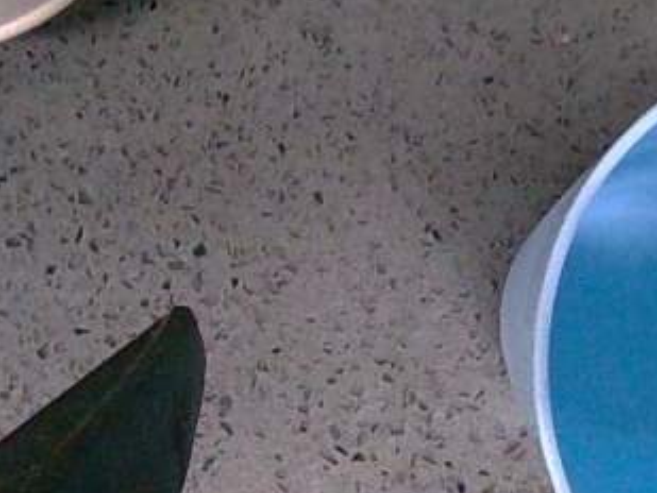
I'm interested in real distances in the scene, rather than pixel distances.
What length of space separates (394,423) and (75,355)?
0.065 m

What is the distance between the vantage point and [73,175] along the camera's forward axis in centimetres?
18.1

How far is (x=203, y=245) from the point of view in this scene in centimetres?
18.0

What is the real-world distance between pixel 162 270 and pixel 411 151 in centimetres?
5.7

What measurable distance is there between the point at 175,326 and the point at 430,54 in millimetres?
105

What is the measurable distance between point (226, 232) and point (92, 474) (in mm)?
102

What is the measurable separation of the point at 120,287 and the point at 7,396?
0.095 feet

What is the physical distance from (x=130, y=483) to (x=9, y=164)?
0.110 metres

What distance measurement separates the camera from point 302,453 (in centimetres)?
17.8

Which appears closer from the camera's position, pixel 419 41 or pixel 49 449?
pixel 49 449

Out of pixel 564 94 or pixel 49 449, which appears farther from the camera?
pixel 564 94

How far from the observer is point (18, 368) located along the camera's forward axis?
0.179 meters

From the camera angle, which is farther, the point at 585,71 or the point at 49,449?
the point at 585,71

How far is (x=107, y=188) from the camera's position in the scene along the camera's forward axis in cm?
18.1

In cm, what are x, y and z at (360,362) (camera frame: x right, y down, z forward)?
(0.7, 2.4, 17.9)

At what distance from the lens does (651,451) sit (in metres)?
0.167

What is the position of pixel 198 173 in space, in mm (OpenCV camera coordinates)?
(-26, -16, 181)

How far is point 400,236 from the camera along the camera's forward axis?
0.592 ft

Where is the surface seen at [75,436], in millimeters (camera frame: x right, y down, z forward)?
(-22, 17, 81)

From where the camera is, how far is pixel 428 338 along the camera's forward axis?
179 mm

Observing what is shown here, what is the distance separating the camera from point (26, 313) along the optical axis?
0.180 metres
